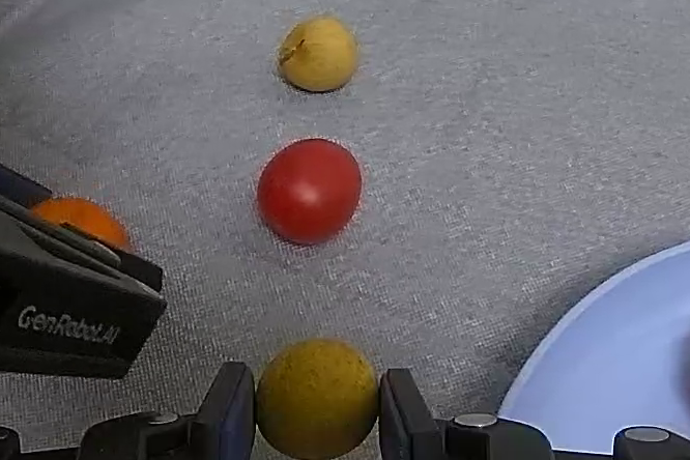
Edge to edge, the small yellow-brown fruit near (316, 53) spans 0.028 m.
